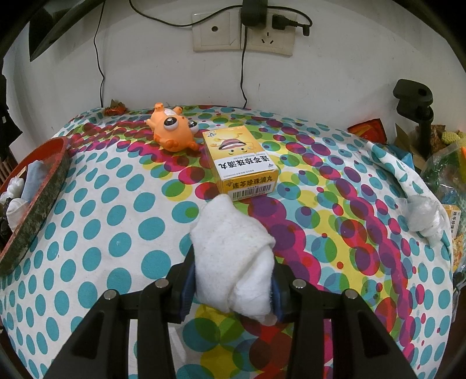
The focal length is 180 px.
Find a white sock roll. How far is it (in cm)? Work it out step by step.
Position in the image: (233, 256)
Endpoints: (194, 260), (274, 259)
Apparent size = √((274 - 194)² + (260 - 259)²) = 80 px
True size ≈ 4.1 cm
Depth = focal length · true size / apparent size = 180 · 4.1 / 80 = 9.2 cm
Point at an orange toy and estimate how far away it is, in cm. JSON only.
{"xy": [172, 128], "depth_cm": 18.0}
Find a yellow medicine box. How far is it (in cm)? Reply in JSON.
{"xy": [242, 162], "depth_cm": 15.2}
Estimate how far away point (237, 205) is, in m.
0.161
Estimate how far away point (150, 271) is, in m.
0.120
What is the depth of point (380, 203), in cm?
15.9
